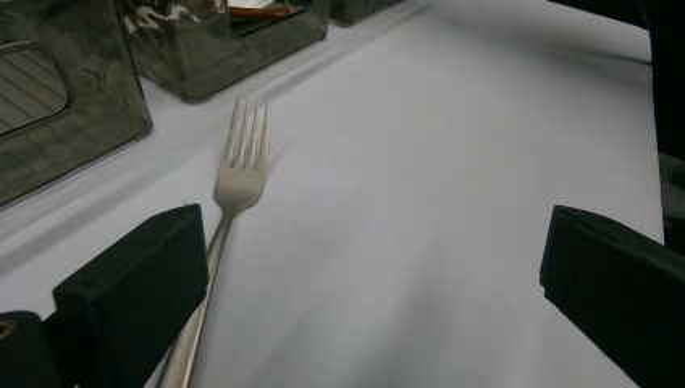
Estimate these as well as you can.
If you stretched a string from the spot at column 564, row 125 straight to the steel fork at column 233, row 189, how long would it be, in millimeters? 244 millimeters
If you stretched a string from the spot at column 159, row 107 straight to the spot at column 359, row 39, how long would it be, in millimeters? 185 millimeters
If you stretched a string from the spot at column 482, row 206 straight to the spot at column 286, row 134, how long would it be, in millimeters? 120 millimeters
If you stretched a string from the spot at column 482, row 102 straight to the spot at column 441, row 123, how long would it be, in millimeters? 52 millimeters
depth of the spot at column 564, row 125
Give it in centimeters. 26.3 centimeters
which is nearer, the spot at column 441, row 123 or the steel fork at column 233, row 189 the steel fork at column 233, row 189
